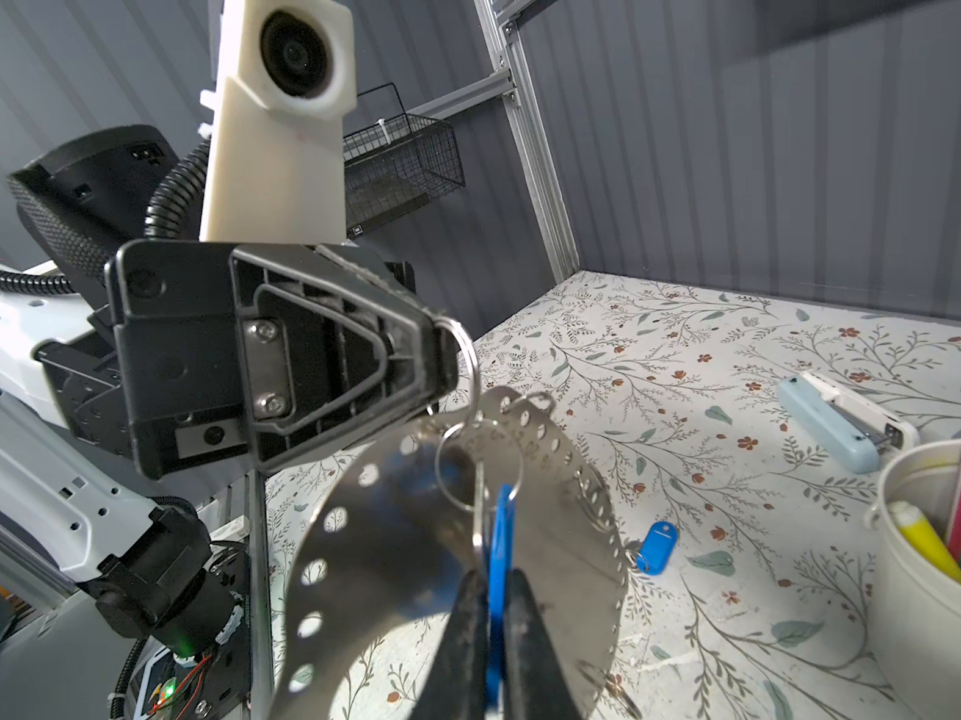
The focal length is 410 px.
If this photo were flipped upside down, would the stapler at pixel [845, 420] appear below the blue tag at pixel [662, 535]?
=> Yes
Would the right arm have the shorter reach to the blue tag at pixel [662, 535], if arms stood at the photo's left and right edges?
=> Yes
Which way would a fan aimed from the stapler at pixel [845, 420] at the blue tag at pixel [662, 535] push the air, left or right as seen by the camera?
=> Left
